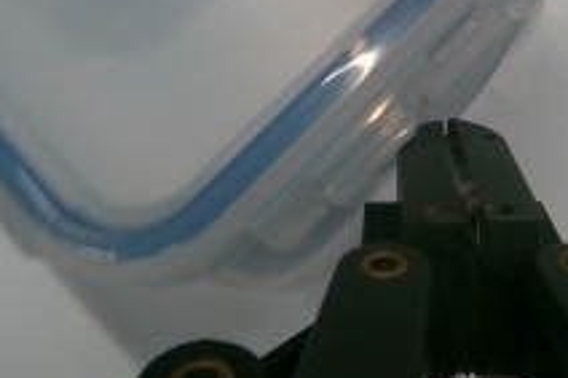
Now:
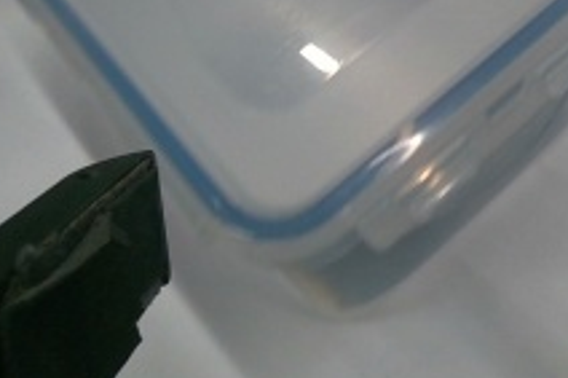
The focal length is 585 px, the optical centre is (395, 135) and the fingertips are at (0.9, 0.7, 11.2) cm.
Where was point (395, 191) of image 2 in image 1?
[310, 166]
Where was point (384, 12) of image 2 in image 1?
out of view
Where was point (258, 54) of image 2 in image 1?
out of view
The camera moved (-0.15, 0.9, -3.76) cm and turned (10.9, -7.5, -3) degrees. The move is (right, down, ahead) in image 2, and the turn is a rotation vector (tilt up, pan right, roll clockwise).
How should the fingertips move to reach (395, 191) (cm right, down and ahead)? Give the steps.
Match in image 1: (310, 166)
Lens distortion: small
Corrected for the turn = (310, 166) rotated by (-10.9, 7.5, 3) degrees = (382, 277)
Disparity in y = 277 − 191 = 86 px
Pixels from centre = 277 − 135 = 142 px
Depth = (focal length × move down − pixels from centre × move ahead) / disparity = (585 × 0.9 − 142 × (-3.76)) / 86 = (526.5 − (-533.92)) / 86 = 1060.42 / 86 = 12.3 cm
Right of the camera = (x − centre x) × depth / focal length = (395 − 395) × 12.3 / 585 = 0.0 cm
Down from the camera = (y − centre y) × depth / focal length = (191 − 135) × 12.3 / 585 = 1.2 cm
From the fingertips = (right, down, depth) − fingertips = (0.0, 1.2, 12.3) − (0.9, 0.7, 11.2) = (-0.9, 0.5, 1.1) cm
Between the fingers? maybe
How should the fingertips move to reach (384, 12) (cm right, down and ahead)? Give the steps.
Match in image 1: out of view, so can't triangulate
Depth by eye ≈ 14.1 cm
Right of the camera = (x − centre x) × depth / focal length = (384 − 395) × 14.1 / 585 = -0.3 cm
Down from the camera = (y − centre y) × depth / focal length = (12 − 135) × 14.1 / 585 = -3.0 cm
From the fingertips = (right, down, depth) − fingertips = (-0.3, -3.0, 14.1) − (0.9, 0.7, 11.2) = (-1.2, -3.7, 2.9) cm
Between the fingers? no
